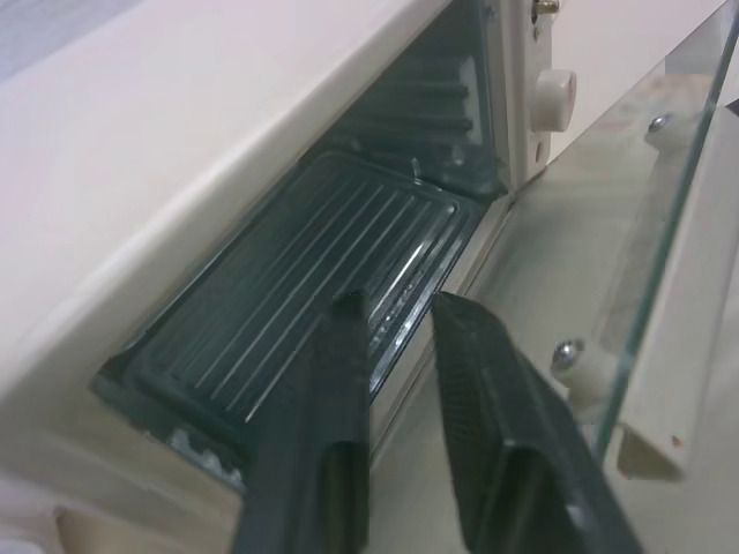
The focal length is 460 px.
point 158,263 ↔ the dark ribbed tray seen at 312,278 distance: 21.8 centimeters
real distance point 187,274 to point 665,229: 12.2 centimeters
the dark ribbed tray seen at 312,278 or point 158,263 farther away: The dark ribbed tray seen at 312,278
